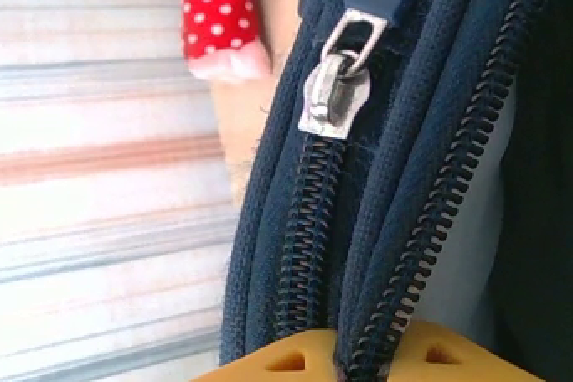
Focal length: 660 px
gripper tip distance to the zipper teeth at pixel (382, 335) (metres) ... 0.018
